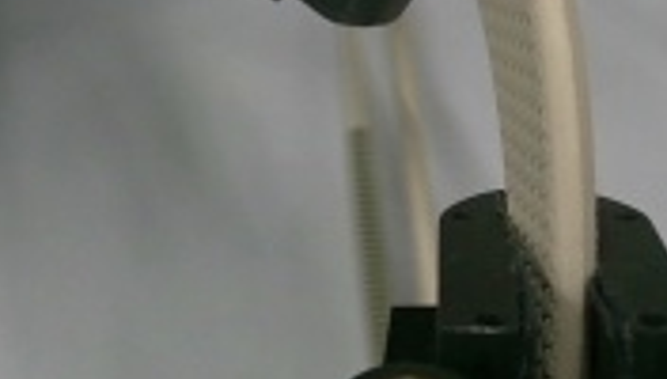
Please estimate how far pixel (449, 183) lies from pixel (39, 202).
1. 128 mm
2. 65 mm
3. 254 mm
1. 128 mm
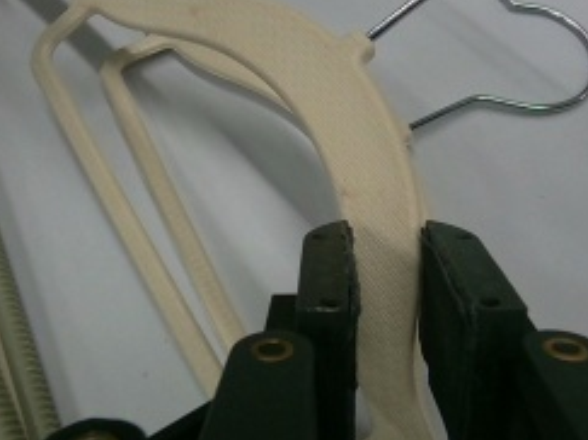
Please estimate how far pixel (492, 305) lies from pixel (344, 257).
24 mm
